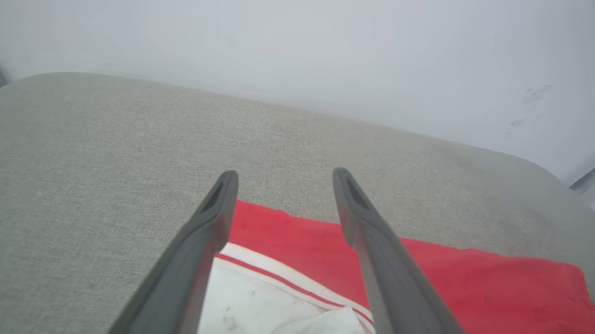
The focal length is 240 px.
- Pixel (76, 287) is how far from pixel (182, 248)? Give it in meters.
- 0.178 m
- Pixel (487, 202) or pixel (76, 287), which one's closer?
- Pixel (76, 287)
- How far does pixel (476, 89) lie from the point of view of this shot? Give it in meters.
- 0.631 m
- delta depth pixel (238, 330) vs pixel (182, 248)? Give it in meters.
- 0.100 m
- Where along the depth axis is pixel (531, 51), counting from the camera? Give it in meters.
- 0.567 m
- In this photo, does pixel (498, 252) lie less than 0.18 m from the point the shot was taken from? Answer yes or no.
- No
